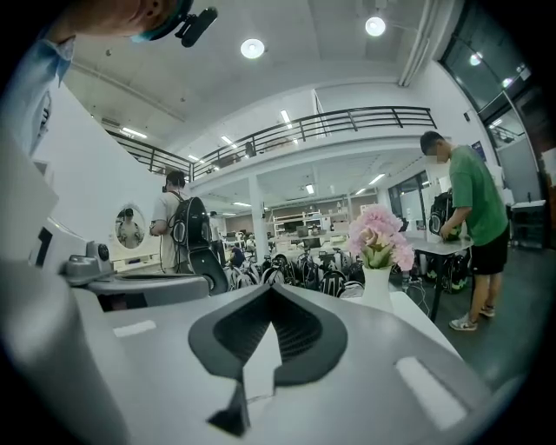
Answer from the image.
what is distance of the white vase located at (375,289) to the camera -> 0.21 m
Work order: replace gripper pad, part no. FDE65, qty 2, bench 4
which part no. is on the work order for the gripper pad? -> FDE65
Which is closest to the camera between the spot at (375,303) and the spot at (238,132)? -> the spot at (375,303)
What's the 3D distance the white vase located at (375,289) to the spot at (238,132)? -> 6.75 m
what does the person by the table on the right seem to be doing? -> handling a dark bag or pack
At what distance from the camera does the spot at (326,162) appear? -> 2.70 m
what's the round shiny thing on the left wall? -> a round mirror
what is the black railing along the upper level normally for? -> It stops people falling off the raised walkway.
